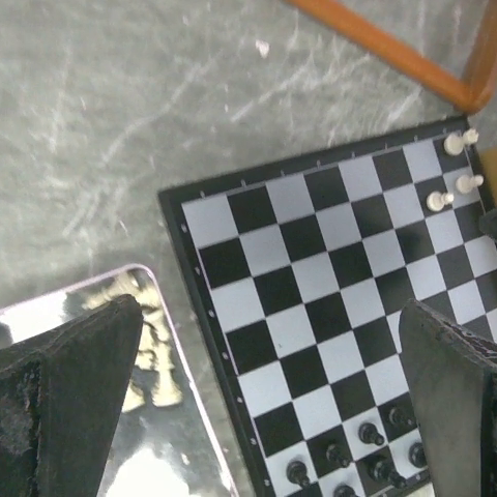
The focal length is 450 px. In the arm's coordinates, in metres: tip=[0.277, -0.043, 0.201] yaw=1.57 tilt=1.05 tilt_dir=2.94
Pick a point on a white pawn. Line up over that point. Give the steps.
White pawn: at (438, 199)
Where the gripper would land: (198, 306)
Error right in the picture ≈ 0.197 m
Error up in the picture ≈ 0.092 m
Picture right, in the arm's axes = (cos(yaw), sin(yaw)) = (cos(1.57), sin(1.57)) = (0.001, 1.000)
Picture up, in the arm's axes = (-sin(yaw), cos(yaw)) = (-1.000, 0.001)
Move = error right × picture right + error up × picture up = 0.197 × (0.001, 1.000) + 0.092 × (-1.000, 0.001) = (-0.092, 0.197) m
Target = tip + move = (0.277, -0.043) + (-0.092, 0.197) = (0.185, 0.154) m
Distance to move = √((-0.092)² + 0.197²) = 0.217 m
Lined up before moving (within 0.02 m)? 0.217 ≥ 0.02, so no
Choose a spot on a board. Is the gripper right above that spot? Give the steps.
Board: at (314, 242)
Where the gripper would land: (198, 306)
Error right in the picture ≈ 0.087 m
Error up in the picture ≈ 0.050 m
Picture right, in the arm's axes = (cos(yaw), sin(yaw)) = (cos(1.57), sin(1.57)) = (0.001, 1.000)
Picture up, in the arm's axes = (-sin(yaw), cos(yaw)) = (-1.000, 0.001)
Move = error right × picture right + error up × picture up = 0.087 × (0.001, 1.000) + 0.050 × (-1.000, 0.001) = (-0.050, 0.087) m
Target = tip + move = (0.277, -0.043) + (-0.050, 0.087) = (0.227, 0.044) m
Distance to move = √((-0.050)² + 0.087²) = 0.100 m
Lined up (within 0.02 m)? 0.100 ≥ 0.02, so no
